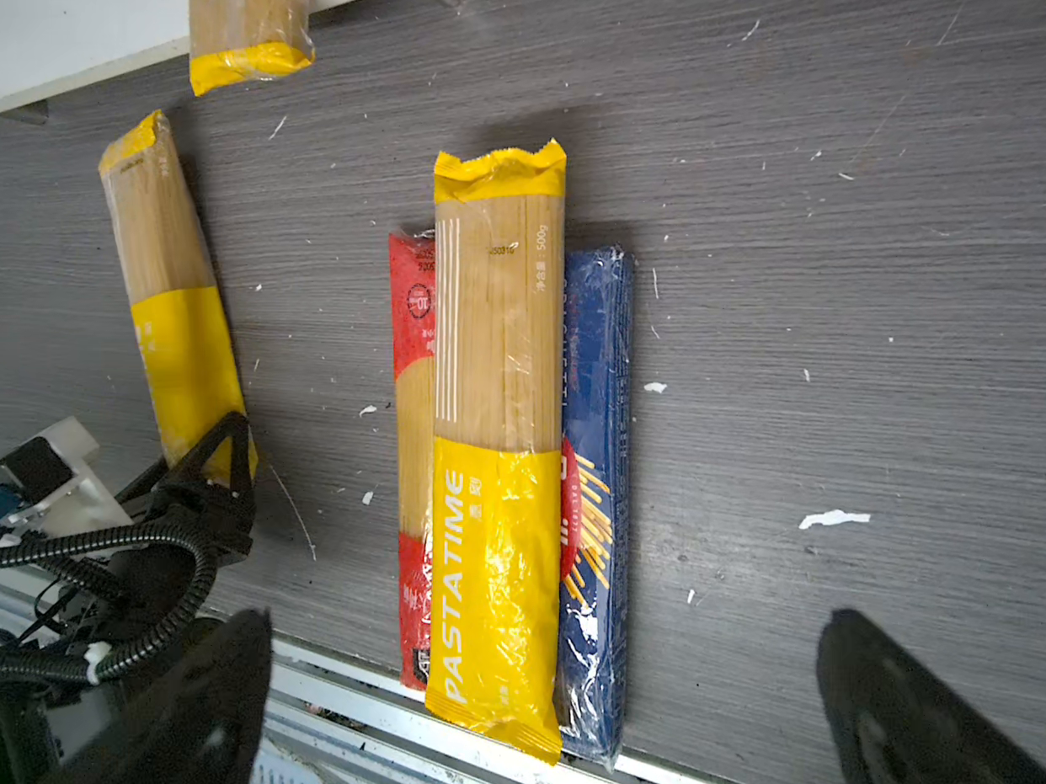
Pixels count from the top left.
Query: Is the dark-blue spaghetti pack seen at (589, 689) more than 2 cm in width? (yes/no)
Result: yes
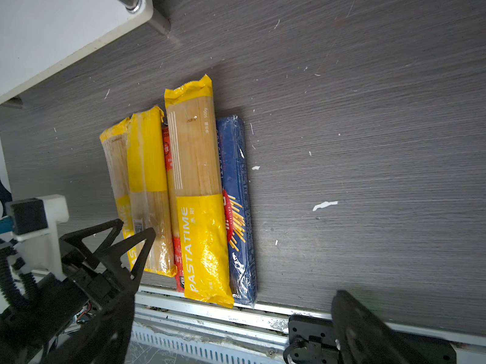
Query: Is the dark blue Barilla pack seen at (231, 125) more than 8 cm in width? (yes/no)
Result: no
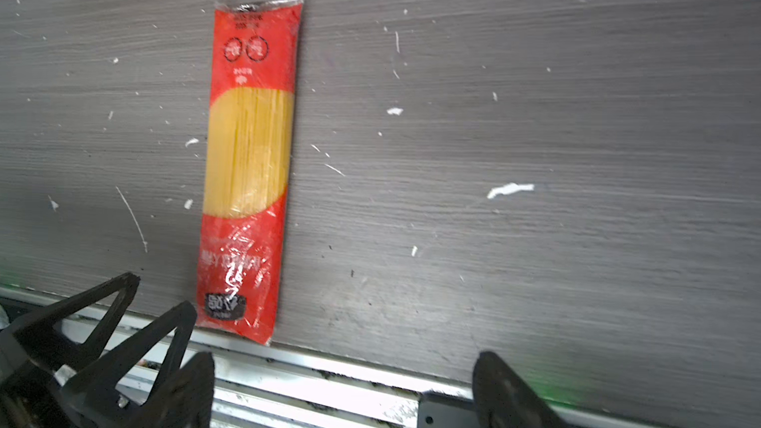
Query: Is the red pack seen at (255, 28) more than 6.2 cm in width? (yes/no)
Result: yes
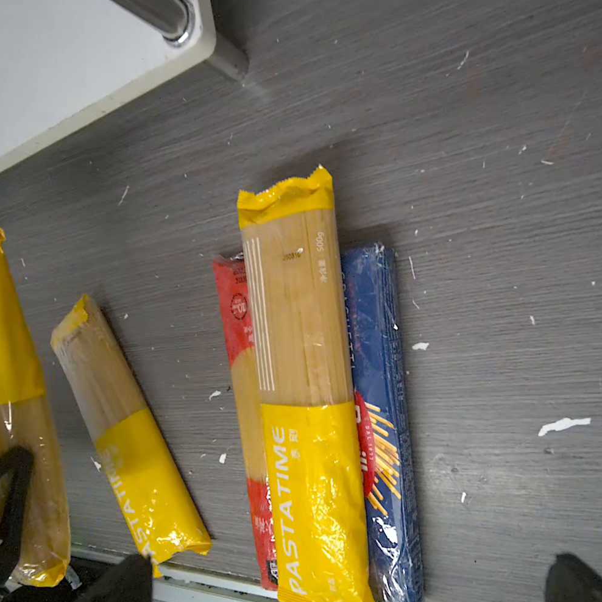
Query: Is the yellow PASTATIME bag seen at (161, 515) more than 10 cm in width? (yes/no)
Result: no
